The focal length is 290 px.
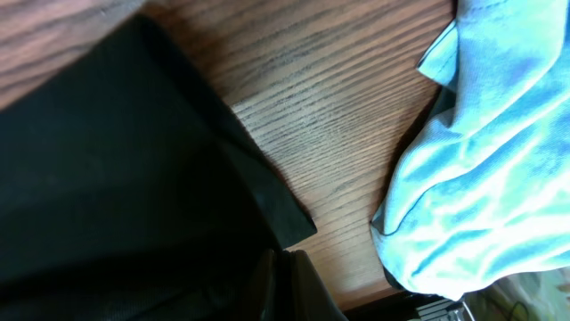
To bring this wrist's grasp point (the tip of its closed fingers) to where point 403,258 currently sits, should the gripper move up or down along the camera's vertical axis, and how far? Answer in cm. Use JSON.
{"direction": "down", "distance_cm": 3.8}

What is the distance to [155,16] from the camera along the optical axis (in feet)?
0.348

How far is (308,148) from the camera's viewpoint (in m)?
0.160

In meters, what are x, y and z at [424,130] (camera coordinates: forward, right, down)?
(0.150, 0.074, -0.015)

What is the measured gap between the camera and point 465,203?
0.179 m

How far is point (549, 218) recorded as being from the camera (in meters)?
0.209

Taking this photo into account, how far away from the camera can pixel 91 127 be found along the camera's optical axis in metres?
0.125

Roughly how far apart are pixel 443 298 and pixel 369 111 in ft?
0.836

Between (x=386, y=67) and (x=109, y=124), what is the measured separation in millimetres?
128

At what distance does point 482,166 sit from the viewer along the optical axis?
0.544 feet

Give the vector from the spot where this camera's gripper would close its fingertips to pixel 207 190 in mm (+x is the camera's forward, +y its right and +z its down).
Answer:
(61, -40, -18)

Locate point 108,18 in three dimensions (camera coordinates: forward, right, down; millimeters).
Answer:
(104, -63, -51)

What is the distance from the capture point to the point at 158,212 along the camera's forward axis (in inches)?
6.22

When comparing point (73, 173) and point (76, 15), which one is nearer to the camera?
point (76, 15)

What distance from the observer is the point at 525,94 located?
13.7 centimetres

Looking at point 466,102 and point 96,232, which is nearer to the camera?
point 466,102

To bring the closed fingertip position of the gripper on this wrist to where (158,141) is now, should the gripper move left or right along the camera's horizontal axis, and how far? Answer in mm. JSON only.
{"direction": "left", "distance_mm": 57}

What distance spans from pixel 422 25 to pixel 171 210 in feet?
0.504

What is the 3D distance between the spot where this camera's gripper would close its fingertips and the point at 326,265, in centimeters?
16.6

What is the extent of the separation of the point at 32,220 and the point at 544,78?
0.842 ft

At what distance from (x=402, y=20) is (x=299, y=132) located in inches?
2.68

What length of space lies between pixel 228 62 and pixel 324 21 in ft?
0.141

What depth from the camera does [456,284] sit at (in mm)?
256

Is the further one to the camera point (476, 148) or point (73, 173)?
point (476, 148)

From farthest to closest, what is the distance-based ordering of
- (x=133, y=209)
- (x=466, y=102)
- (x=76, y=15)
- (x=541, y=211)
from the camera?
(x=541, y=211) > (x=133, y=209) > (x=466, y=102) > (x=76, y=15)

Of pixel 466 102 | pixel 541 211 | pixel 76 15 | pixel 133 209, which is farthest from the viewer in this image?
pixel 541 211

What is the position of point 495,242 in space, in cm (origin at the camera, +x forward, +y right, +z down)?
(22.5, 16.8, 6.5)
